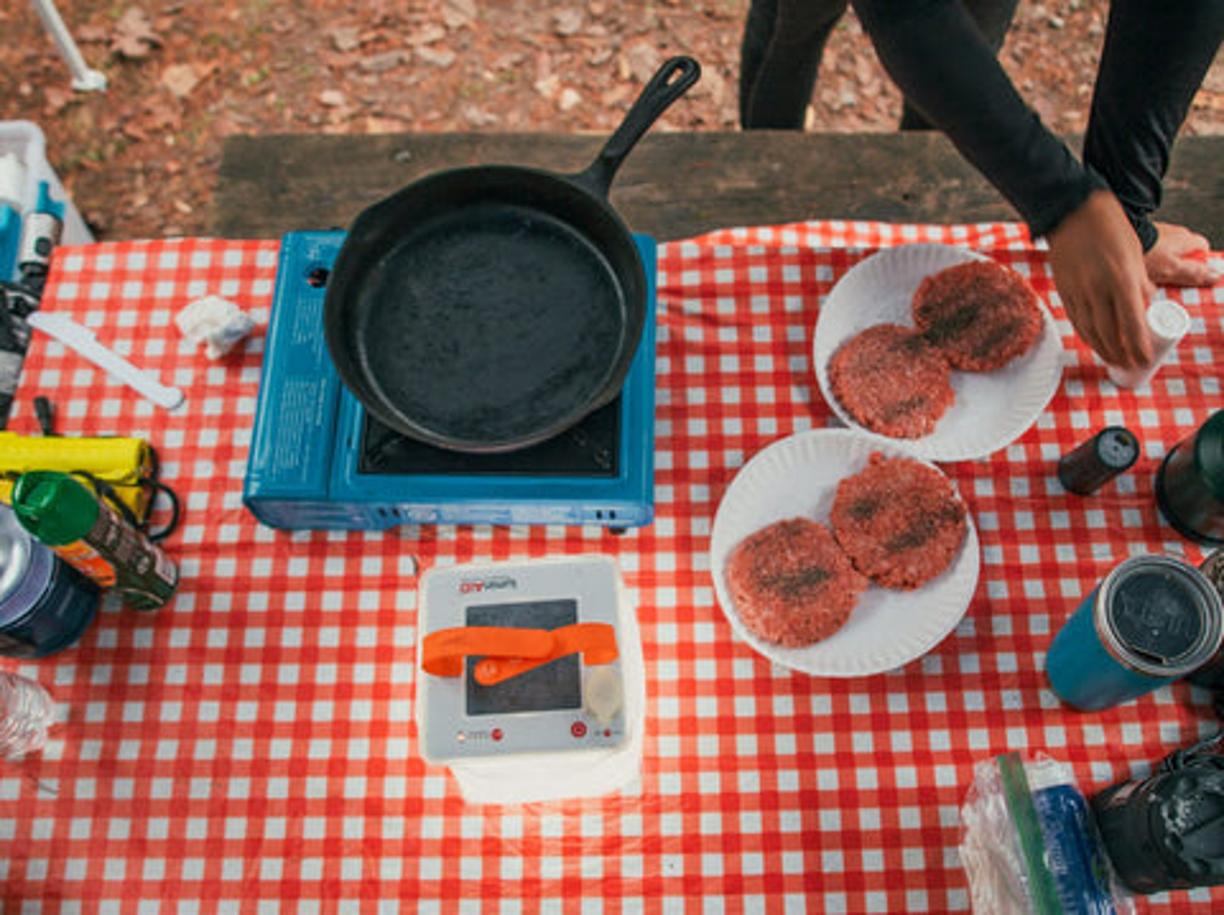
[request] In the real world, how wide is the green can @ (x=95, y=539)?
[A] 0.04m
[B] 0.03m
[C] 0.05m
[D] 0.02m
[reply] [C] 0.05m
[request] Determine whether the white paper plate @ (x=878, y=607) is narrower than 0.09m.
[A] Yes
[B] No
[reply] [B] No
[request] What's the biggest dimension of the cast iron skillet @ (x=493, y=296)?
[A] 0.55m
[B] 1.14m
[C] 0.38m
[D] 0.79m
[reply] [C] 0.38m
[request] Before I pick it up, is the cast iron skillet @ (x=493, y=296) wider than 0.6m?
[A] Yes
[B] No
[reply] [B] No
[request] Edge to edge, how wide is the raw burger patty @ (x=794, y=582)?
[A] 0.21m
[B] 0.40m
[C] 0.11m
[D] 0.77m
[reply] [C] 0.11m
